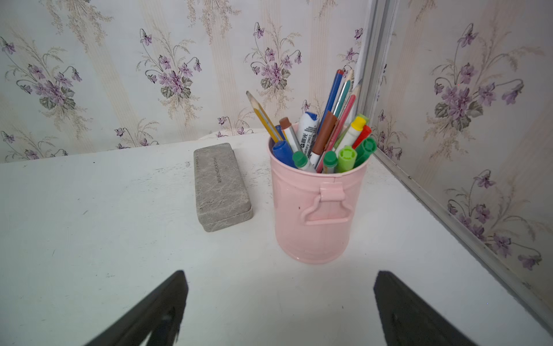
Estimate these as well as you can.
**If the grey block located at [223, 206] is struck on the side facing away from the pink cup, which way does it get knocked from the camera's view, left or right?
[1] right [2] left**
[1]

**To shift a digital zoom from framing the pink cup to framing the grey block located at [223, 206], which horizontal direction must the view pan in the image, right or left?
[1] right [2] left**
[2]

